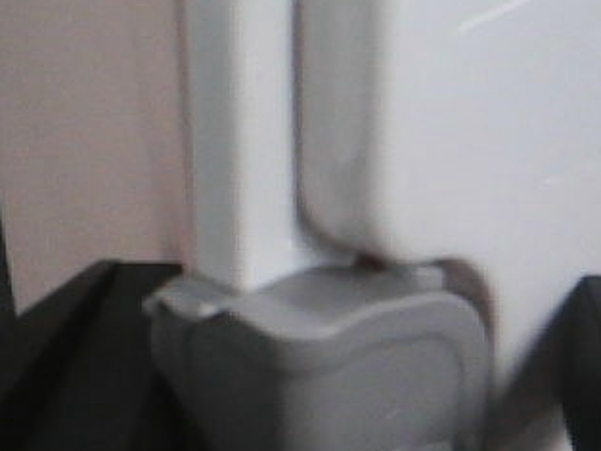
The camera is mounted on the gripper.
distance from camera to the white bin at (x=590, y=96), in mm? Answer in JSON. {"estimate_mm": 102}
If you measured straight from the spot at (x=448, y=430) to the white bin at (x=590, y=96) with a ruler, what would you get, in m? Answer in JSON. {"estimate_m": 0.039}
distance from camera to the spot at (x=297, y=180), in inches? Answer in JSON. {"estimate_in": 3.5}
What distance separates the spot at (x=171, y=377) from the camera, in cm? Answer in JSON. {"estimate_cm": 9.4}
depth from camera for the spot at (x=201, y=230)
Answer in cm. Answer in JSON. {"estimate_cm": 9.1}
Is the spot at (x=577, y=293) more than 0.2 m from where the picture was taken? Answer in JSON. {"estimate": false}
